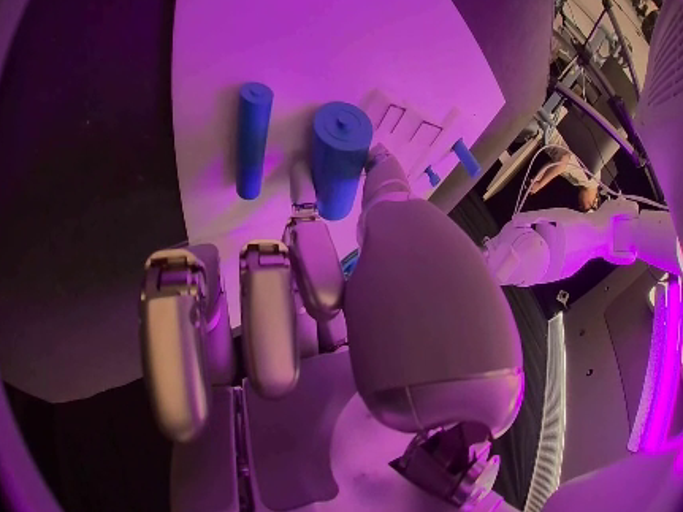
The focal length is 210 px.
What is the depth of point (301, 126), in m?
0.113
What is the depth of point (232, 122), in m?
0.086
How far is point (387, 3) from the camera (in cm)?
8.5
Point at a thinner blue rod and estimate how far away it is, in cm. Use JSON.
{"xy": [255, 138], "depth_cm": 8.3}
